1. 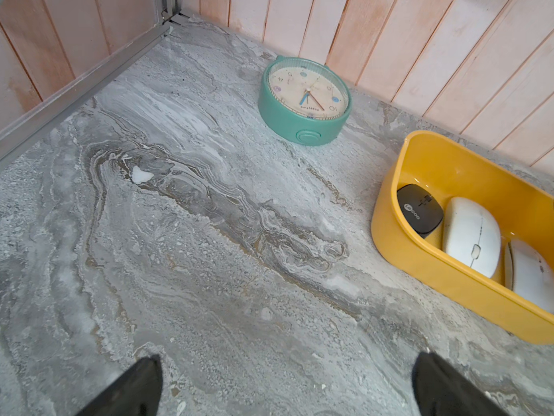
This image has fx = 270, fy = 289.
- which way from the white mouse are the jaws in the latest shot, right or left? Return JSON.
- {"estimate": "left"}
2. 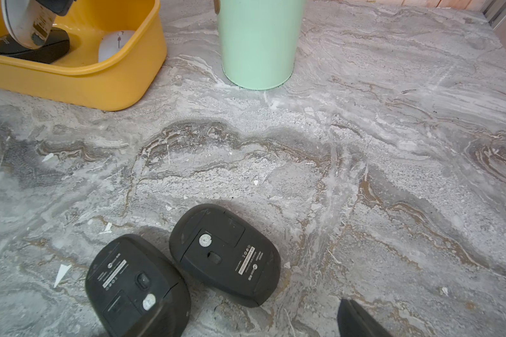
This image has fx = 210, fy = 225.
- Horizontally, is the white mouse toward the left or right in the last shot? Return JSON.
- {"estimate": "left"}
